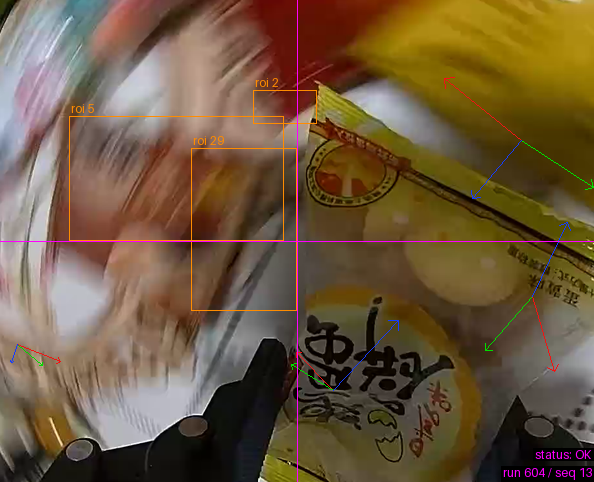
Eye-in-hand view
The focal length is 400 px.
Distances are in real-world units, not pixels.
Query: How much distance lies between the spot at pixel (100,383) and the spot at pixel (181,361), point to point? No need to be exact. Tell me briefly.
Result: Roughly 7 centimetres.
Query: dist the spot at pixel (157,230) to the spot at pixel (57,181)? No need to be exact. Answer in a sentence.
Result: It comes to 6 centimetres.
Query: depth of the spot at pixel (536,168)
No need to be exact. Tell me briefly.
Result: 8 centimetres from the camera.
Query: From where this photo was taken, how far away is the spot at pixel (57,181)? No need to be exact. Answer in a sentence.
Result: It's 15 centimetres away.
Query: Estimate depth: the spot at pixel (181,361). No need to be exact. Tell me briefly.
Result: Roughly 14 centimetres.
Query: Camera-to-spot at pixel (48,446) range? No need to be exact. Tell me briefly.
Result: Looks like 20 centimetres.
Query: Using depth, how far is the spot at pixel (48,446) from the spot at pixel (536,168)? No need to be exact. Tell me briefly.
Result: About 29 centimetres, straight-line.
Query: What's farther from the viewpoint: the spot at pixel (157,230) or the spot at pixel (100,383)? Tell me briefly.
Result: Looks like the spot at pixel (100,383).
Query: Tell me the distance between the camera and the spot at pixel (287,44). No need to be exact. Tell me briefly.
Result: 11 centimetres from the camera.
